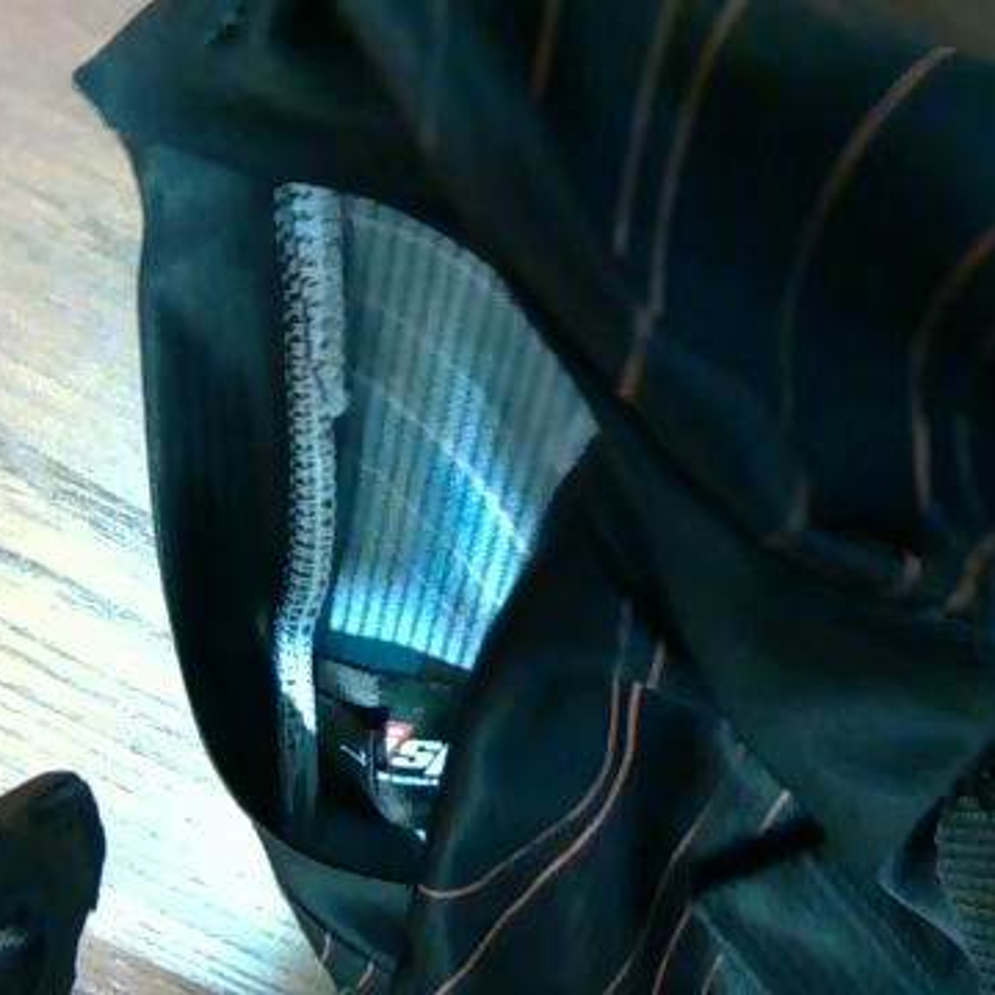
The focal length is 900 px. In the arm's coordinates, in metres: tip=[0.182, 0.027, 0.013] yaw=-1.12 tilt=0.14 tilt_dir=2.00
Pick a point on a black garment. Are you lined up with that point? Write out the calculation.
Black garment: at (946, 623)
Going straight down, the gripper lands at: (533, 708)
Gap right in the image: about 0.046 m
Gap up in the image: about 0.017 m
Image right, in the arm's axes = (cos(yaw), sin(yaw)) = (cos(-1.12), sin(-1.12)) = (0.436, -0.900)
Image up, in the arm's axes = (-sin(yaw), cos(yaw)) = (0.900, 0.436)
Move = gap right * image right + gap up * image up = 0.046 * (0.436, -0.900) + 0.017 * (0.900, 0.436) = (0.035, -0.034) m
Target = tip + move = (0.182, 0.027) + (0.035, -0.034) = (0.217, -0.007) m
Length of the move = sqrt(0.035^2 + (-0.034)^2) = 0.049 m
Lined up (within 0.02 m)? 0.049 >= 0.02, so no
